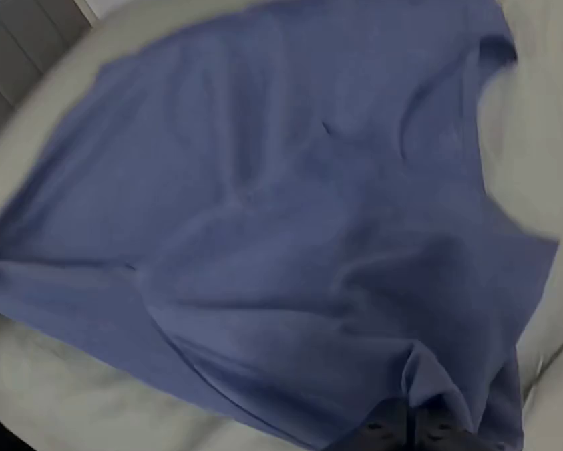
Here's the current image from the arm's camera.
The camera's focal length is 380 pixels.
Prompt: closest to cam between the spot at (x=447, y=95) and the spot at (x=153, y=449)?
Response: spot at (x=153, y=449)

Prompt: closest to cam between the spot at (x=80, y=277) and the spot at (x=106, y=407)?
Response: spot at (x=106, y=407)

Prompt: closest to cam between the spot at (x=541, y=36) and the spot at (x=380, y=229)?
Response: spot at (x=380, y=229)

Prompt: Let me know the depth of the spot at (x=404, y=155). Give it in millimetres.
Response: 218

